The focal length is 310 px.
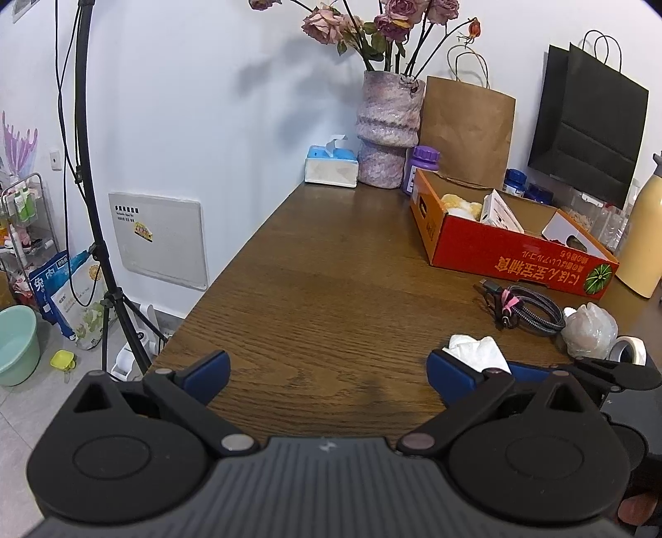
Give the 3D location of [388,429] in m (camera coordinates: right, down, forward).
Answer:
(0.040, 0.104, 0.188)

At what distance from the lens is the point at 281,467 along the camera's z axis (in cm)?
5.1

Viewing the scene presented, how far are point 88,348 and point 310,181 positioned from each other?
117.7cm

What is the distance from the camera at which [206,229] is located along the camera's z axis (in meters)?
0.90

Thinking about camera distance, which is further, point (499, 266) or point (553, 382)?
point (499, 266)

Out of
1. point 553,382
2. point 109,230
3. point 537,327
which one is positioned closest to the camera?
point 553,382

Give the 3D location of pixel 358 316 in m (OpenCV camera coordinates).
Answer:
(0.027, 0.037, 0.284)

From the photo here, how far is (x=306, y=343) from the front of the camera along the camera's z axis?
248mm

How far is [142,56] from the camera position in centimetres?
61.6

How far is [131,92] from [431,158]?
0.89m

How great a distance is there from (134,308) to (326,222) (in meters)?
0.64

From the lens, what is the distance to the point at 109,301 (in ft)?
2.05

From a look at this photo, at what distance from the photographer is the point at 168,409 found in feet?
0.23

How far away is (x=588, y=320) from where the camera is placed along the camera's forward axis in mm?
225

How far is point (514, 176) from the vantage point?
1.949ft

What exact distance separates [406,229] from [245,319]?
0.30m

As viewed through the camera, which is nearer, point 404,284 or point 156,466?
point 156,466

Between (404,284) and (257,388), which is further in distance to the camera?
(404,284)

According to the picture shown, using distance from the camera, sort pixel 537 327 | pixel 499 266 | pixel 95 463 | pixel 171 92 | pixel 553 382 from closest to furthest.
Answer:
pixel 95 463
pixel 553 382
pixel 537 327
pixel 499 266
pixel 171 92

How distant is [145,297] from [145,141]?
664 mm

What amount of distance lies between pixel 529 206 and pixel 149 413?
0.67m

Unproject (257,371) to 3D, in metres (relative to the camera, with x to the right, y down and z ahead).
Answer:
(-0.054, 0.071, 0.218)

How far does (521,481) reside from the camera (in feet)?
0.13
